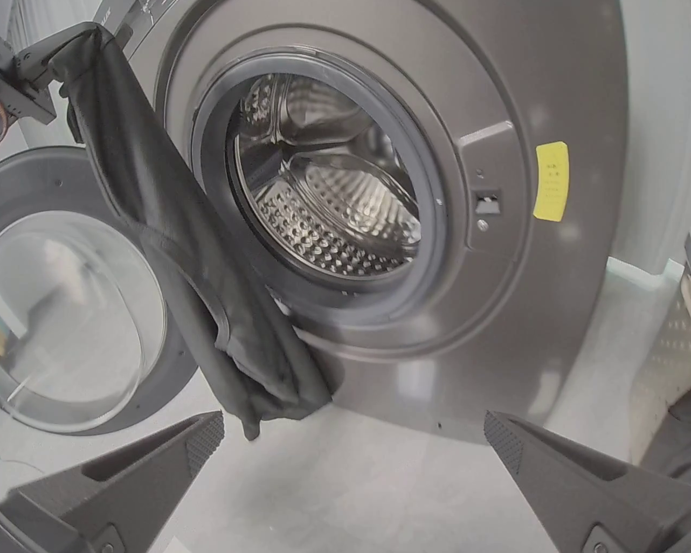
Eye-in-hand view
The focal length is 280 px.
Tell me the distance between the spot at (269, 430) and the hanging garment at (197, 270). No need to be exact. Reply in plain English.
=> In the real scene, the spot at (269, 430) and the hanging garment at (197, 270) are separated by 0.51 meters, point to point.
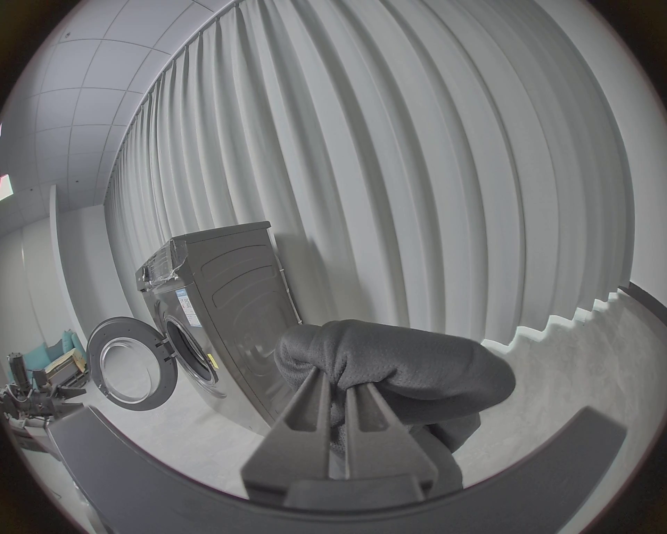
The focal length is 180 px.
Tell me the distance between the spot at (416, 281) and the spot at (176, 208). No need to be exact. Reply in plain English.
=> In the real scene, the spot at (416, 281) and the spot at (176, 208) are separated by 1.65 meters, point to point.
